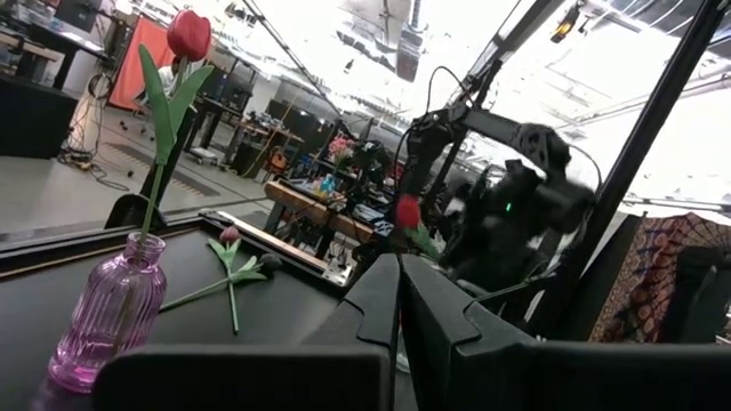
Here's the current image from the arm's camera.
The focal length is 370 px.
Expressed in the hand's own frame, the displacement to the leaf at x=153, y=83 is 5.8 inches to the left, 2.0 inches up and 5.8 inches forward.
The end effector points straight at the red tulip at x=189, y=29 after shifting 6.7 inches to the left and 3.7 inches up.
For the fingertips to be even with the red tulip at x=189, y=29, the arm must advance 10.3 inches.
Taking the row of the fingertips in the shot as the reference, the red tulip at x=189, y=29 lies above it.
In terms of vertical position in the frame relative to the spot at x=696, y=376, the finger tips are further up.
